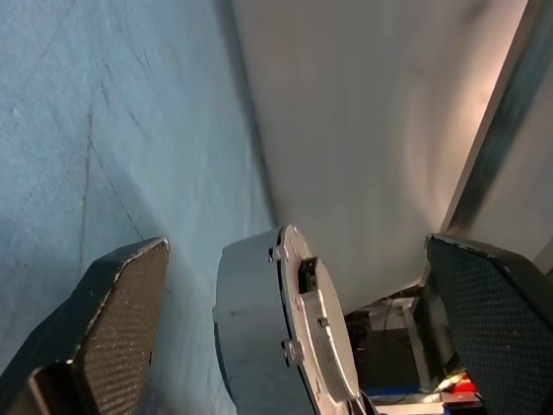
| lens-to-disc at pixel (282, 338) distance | 5 inches. |
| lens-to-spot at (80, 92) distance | 6 inches. |
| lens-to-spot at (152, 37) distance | 10 inches. |
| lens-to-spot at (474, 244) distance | 4 inches. |
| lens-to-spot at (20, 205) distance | 5 inches. |
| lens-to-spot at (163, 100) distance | 10 inches. |
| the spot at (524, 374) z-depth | 3 inches. |
